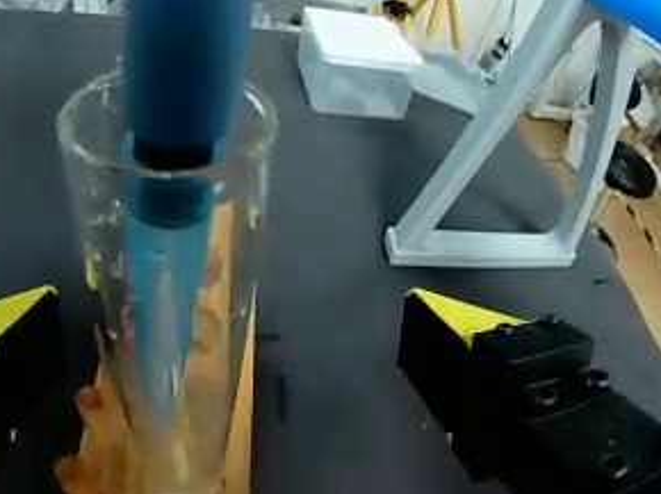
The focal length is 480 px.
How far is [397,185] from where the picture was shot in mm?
400

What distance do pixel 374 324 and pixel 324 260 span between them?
0.058m

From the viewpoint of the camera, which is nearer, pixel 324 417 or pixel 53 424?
pixel 53 424

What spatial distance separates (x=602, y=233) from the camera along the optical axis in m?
1.790

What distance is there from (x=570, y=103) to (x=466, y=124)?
8.503 ft

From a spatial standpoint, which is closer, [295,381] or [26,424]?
[26,424]

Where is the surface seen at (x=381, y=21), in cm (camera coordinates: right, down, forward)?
(6.6, -25.1, 50.4)

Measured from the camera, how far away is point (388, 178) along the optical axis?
40.2 centimetres

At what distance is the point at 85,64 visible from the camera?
42.7 cm

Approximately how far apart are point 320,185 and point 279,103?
0.407 ft

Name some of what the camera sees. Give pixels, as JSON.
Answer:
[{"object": "clear test tube", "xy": [103, 281]}]

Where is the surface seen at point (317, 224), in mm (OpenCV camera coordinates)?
(-9, -16, 346)

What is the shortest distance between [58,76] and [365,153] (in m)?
0.315

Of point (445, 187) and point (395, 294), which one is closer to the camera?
point (445, 187)

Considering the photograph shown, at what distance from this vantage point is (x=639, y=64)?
2514 mm

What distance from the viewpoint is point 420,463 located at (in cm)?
23.5

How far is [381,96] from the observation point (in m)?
0.455

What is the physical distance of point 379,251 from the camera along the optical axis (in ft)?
1.115
